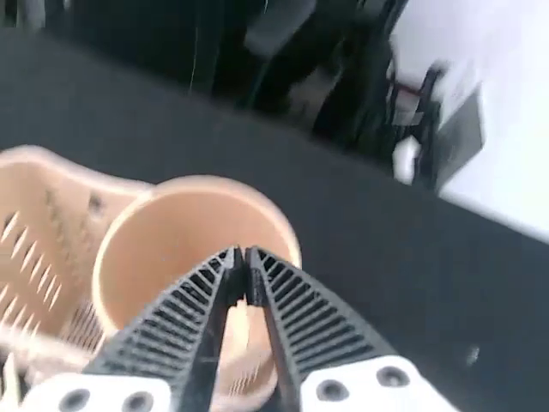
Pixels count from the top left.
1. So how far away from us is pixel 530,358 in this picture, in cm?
36.5 centimetres
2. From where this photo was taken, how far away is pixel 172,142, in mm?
394 millimetres
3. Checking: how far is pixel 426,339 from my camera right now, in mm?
347 millimetres
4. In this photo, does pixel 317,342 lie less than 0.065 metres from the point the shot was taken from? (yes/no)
no
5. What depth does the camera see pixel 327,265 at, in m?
0.362 metres
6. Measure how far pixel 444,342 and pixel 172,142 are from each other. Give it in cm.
31.8 centimetres
